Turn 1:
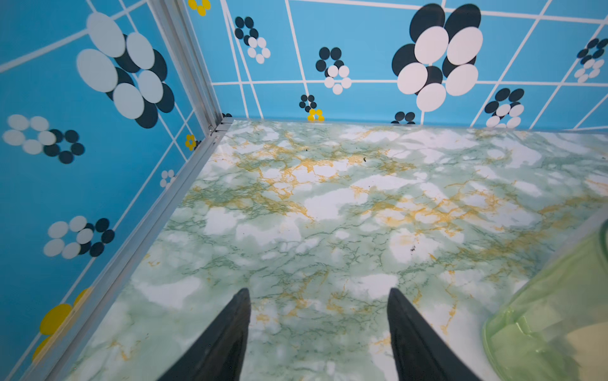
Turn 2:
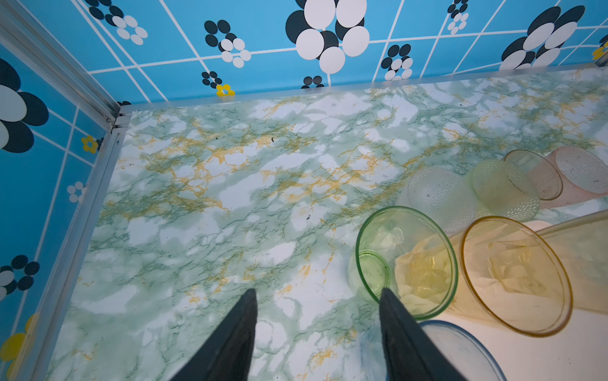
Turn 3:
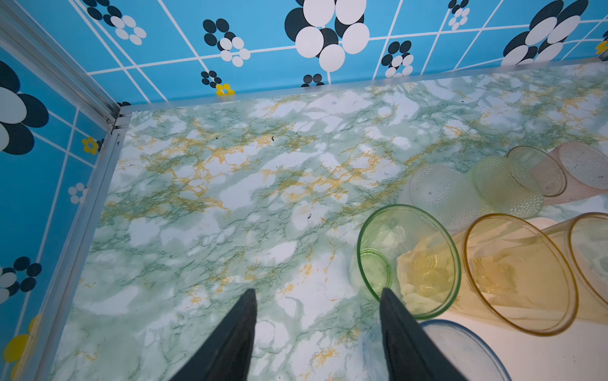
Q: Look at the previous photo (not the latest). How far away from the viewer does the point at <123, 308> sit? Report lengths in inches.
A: Measured from the camera, the point at <123, 308> is 10.7 inches away.
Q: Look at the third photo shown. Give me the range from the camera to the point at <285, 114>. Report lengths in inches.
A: Along the camera's viewing axis, the point at <285, 114> is 16.6 inches out.
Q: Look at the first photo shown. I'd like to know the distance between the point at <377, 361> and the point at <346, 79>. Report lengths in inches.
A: distance from the point at <377, 361> to the point at <346, 79> is roughly 16.1 inches
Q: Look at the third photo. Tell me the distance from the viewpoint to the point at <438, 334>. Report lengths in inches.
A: From the lens, the point at <438, 334> is about 6.1 inches away.
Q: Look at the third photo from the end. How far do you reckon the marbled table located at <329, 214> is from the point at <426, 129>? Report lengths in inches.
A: The distance of the marbled table located at <329, 214> from the point at <426, 129> is about 10.7 inches.
